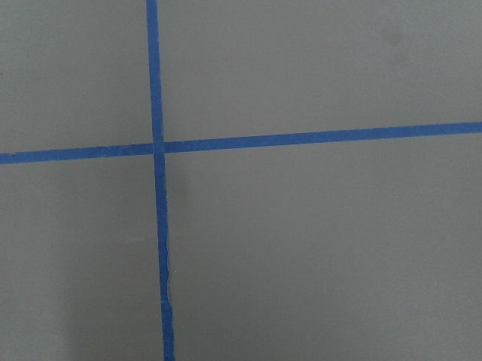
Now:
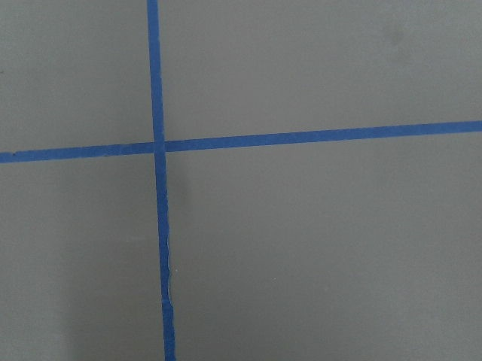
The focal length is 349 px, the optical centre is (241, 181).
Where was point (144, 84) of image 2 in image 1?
[144, 85]
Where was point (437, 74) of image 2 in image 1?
[436, 75]
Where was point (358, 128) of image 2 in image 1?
[357, 130]
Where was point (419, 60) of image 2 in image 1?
[418, 61]
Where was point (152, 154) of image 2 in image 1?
[151, 155]
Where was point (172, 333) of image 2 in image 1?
[172, 334]
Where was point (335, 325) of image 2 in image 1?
[334, 326]
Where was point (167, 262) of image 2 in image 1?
[166, 263]
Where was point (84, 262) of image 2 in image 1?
[84, 263]
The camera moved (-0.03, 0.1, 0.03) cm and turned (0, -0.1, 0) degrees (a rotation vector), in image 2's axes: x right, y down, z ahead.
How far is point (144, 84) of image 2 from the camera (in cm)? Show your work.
Match in image 1: (144, 85)
Lens distortion: small
Without the rotation = (144, 85) rotated by (0, 0.1, 0) degrees = (145, 85)
Disparity in x = 145 − 144 = 1 px, too small to triangulate
Estimated depth ≈ 32.5 cm
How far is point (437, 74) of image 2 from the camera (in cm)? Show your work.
Match in image 1: (436, 75)
Lens distortion: small
Without the rotation = (436, 75) rotated by (0, 0.1, 0) degrees = (437, 75)
Disparity in y = 75 − 74 = 1 px, too small to triangulate
Estimated depth ≈ 32.2 cm
